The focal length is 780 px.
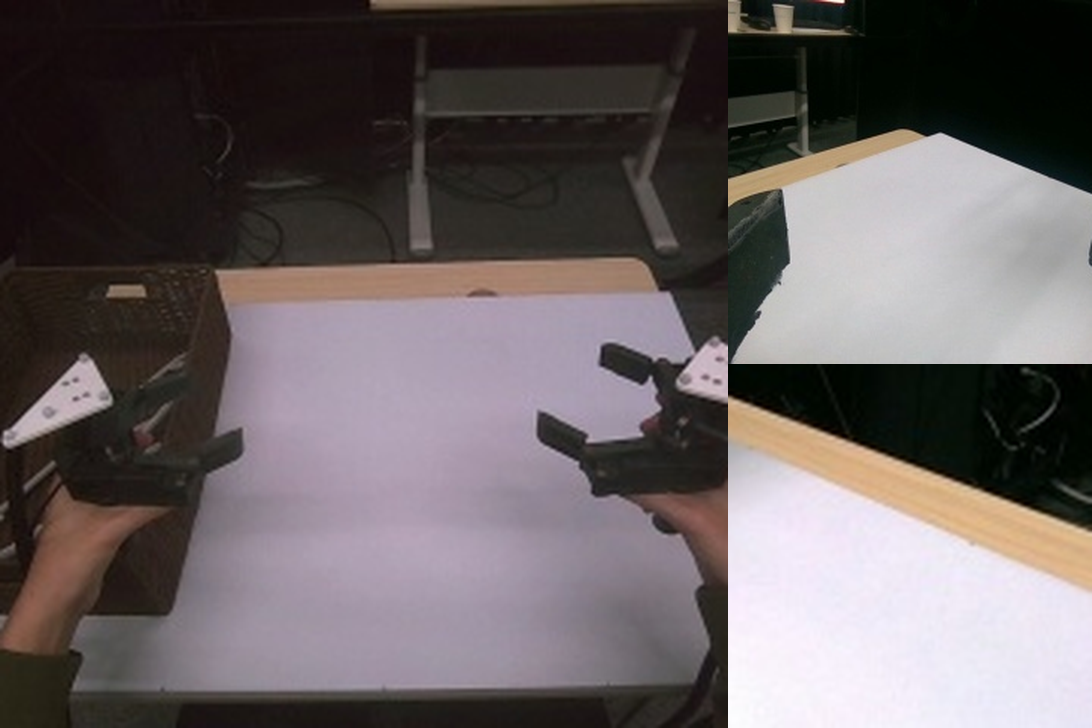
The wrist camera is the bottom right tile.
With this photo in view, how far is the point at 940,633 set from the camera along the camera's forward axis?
449mm

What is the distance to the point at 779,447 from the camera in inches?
26.14

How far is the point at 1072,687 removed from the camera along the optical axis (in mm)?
427

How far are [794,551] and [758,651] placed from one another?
0.10 m

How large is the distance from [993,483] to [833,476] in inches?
45.68

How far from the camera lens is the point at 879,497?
60.8 centimetres

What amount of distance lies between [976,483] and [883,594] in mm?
1235

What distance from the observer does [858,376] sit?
1.66 meters

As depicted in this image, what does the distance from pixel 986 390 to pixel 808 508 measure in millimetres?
1154

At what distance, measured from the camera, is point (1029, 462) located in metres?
1.83

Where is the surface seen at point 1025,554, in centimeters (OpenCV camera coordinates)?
(7.4, 0.4, 56.4)

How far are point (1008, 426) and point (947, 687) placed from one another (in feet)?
4.59

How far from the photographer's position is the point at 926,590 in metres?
0.48

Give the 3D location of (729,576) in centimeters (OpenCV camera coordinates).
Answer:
(-11.0, 2.0, 47.2)

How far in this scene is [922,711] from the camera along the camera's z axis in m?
0.40

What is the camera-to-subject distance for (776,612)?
44.7cm

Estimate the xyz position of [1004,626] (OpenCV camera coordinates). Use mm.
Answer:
(48, 43, 461)

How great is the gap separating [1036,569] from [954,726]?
0.18 m
